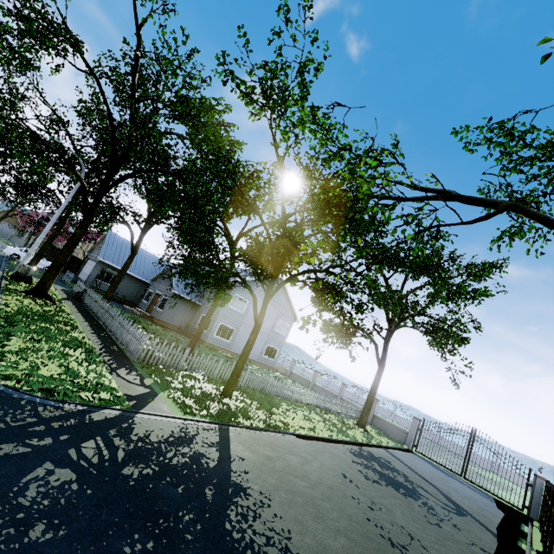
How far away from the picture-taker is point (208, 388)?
37.4 ft

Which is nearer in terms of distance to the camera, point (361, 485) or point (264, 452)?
point (264, 452)

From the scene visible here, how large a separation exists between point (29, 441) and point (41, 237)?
17.8 m

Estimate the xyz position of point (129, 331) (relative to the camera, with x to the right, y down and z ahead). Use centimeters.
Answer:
(-646, 237, 1213)

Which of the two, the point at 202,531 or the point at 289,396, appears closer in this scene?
the point at 202,531

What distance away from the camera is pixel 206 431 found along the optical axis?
7.57 m

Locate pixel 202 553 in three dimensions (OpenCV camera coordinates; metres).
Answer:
(-0.98, 3.63, 3.64)

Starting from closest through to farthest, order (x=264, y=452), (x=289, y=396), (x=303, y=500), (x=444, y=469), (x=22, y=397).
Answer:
(x=22, y=397) < (x=303, y=500) < (x=264, y=452) < (x=289, y=396) < (x=444, y=469)

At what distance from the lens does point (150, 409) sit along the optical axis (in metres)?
7.30

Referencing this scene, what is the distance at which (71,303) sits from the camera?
54.9 feet

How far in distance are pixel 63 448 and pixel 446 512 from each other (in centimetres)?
1270

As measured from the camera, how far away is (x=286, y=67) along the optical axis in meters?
7.02

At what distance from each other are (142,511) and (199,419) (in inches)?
170

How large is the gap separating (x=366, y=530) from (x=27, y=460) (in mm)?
6732

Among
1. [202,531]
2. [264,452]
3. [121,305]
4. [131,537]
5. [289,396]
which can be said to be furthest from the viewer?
[121,305]

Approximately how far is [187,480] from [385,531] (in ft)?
16.5

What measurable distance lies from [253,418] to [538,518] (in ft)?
68.4

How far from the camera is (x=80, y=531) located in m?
3.19

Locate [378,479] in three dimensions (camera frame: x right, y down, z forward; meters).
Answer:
(3.78, 7.54, 10.29)

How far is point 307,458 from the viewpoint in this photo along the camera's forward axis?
912 cm

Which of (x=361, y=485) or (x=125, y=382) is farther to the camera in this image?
(x=361, y=485)

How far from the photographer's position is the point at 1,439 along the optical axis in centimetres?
400

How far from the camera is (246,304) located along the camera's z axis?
27.4m
